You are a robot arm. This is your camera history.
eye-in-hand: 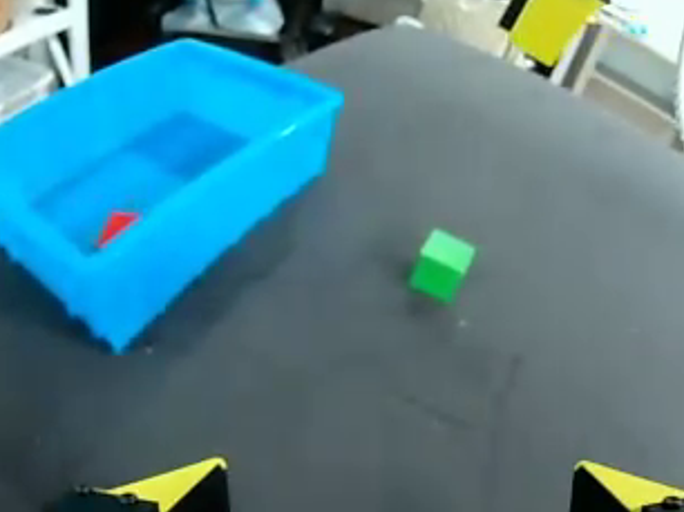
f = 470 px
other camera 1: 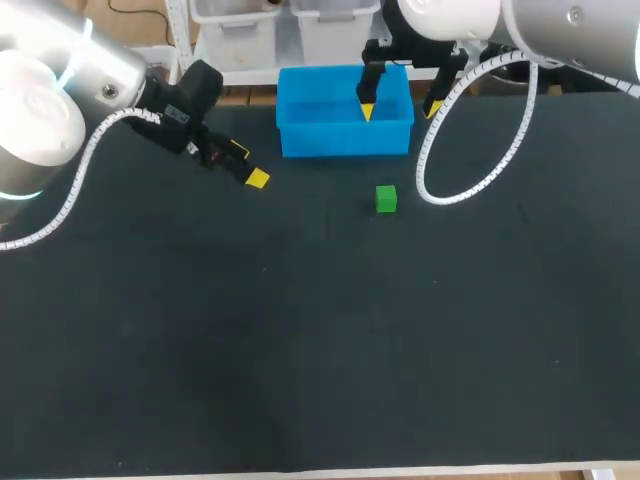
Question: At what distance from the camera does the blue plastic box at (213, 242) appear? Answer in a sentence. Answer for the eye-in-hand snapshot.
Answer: From the look of it, the blue plastic box at (213, 242) is 0.265 m from the camera.

